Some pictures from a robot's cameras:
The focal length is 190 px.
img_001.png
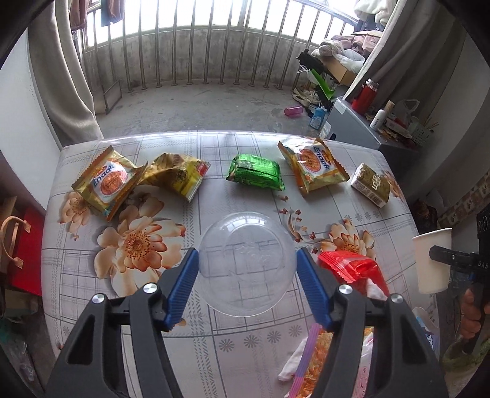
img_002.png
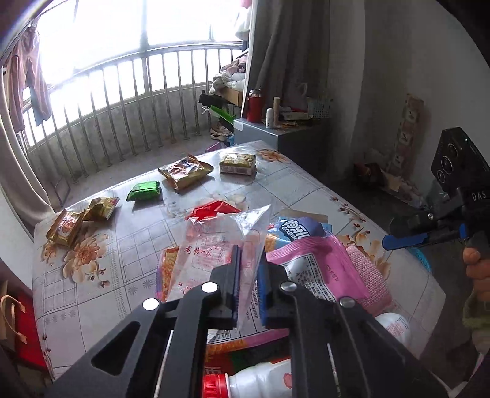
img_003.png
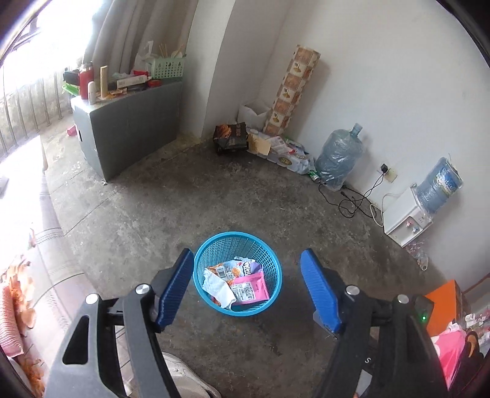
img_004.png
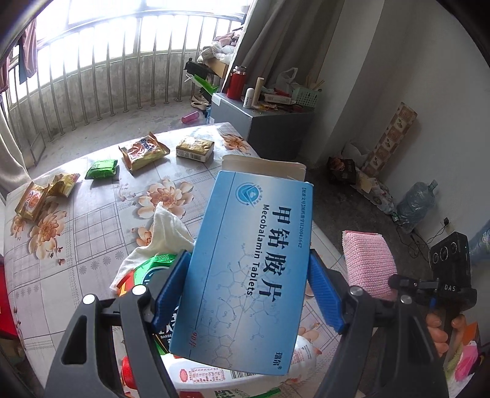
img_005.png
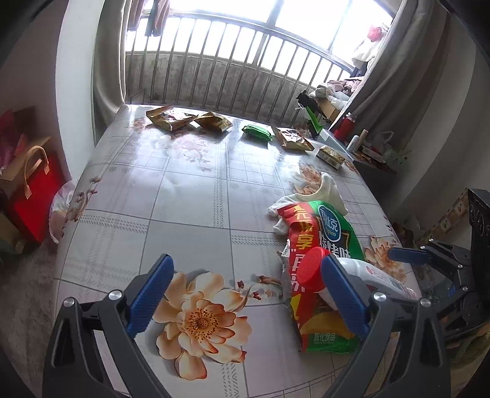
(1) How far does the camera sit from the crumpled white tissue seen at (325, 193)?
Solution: Approximately 11.6 inches
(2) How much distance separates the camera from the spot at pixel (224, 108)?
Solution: Approximately 71.8 inches
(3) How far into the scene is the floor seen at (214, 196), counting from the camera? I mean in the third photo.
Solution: Approximately 35.4 inches
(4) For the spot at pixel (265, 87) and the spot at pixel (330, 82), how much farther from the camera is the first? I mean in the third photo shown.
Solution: Approximately 10.6 inches
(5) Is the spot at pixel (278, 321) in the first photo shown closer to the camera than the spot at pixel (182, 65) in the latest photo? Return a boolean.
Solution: True
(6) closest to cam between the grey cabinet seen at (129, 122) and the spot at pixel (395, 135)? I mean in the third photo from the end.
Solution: The grey cabinet seen at (129, 122)
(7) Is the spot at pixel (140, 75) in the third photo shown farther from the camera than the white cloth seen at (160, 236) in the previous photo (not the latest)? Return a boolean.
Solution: True
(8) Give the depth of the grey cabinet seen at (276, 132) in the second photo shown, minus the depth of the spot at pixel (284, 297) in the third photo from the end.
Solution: 6.1 inches
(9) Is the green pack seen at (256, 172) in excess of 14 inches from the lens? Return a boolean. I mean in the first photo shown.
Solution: False
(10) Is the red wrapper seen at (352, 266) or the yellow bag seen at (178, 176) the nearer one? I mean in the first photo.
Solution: The red wrapper
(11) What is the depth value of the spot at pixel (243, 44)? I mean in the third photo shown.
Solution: Approximately 31.2 inches
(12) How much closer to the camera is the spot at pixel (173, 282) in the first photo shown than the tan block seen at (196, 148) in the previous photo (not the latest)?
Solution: 11.5 inches
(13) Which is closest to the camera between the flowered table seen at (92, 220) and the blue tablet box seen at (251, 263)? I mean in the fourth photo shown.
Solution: The blue tablet box
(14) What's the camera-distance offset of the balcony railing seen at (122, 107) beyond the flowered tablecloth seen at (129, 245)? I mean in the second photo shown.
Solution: Approximately 41.1 inches
